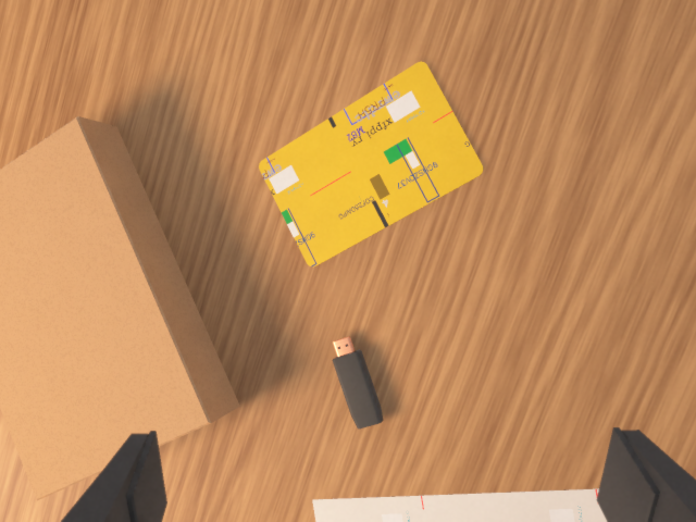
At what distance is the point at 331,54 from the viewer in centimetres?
27.7

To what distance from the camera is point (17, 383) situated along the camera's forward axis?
0.967ft

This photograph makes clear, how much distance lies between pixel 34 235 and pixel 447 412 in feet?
0.663

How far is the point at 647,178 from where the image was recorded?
0.245 metres

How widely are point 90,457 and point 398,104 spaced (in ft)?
0.681

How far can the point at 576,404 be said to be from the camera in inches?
10.03

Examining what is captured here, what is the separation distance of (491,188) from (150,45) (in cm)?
17.4

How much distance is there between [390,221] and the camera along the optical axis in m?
0.272

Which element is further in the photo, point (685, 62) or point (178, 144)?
point (178, 144)

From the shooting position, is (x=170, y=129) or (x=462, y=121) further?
(x=170, y=129)

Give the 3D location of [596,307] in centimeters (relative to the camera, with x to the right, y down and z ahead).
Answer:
(9.7, 1.8, 25.1)

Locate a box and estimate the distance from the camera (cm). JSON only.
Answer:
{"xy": [78, 307], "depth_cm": 28.4}

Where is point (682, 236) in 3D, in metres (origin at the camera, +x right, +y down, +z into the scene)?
(0.125, -0.009, 0.242)

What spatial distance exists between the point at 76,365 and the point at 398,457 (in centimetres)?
15.0

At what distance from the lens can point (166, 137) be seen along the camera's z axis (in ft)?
0.988

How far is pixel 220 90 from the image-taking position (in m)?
0.292

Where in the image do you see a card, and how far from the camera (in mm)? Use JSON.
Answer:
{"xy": [370, 165], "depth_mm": 273}

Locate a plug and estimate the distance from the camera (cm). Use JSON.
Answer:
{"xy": [357, 384], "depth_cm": 27.2}

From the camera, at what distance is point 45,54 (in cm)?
31.9
